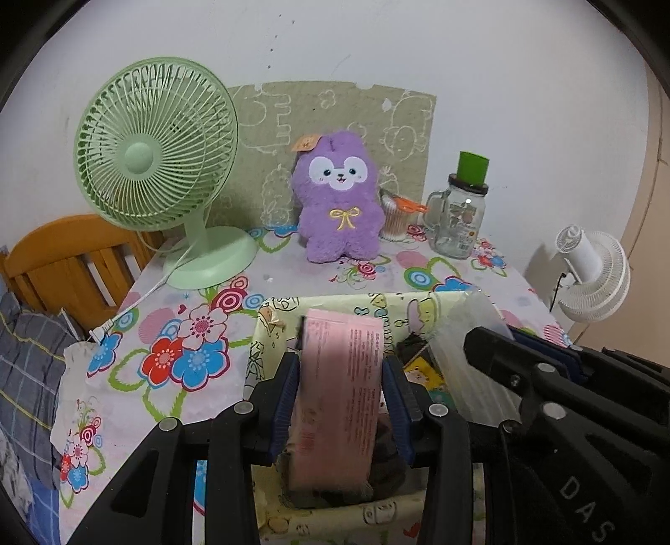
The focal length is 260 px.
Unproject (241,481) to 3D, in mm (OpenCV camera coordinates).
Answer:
(-24, 46, 47)

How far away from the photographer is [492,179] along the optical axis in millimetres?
473

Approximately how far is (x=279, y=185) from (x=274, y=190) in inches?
0.57

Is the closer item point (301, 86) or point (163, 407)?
point (163, 407)

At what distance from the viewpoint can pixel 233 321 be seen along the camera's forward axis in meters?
0.30

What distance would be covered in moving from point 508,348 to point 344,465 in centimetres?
9.1

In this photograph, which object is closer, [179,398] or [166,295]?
[179,398]

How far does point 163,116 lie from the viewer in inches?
6.51

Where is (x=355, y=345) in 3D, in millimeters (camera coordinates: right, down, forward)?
(9, 26, 125)

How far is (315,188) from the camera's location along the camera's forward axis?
0.36 m

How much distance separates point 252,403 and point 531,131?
2.347ft

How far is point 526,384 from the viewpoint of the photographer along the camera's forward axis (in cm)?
6.8

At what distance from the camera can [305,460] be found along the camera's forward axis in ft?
0.34

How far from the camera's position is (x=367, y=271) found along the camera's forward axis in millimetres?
388

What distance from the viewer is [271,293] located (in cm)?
34.6

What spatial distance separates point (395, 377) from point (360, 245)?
1.018 feet

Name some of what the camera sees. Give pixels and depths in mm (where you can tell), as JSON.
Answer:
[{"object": "green desk fan", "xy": [159, 168], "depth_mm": 196}, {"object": "floral tablecloth", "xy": [184, 348], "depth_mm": 264}, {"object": "white fan", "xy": [595, 273]}, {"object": "flat pink packet", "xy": [341, 394], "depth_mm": 113}, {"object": "open yellow cartoon-print fabric box", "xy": [335, 304]}, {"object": "green cup", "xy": [473, 168], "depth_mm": 334}]

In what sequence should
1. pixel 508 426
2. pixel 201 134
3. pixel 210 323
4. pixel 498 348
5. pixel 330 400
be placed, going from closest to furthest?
pixel 508 426
pixel 498 348
pixel 330 400
pixel 201 134
pixel 210 323
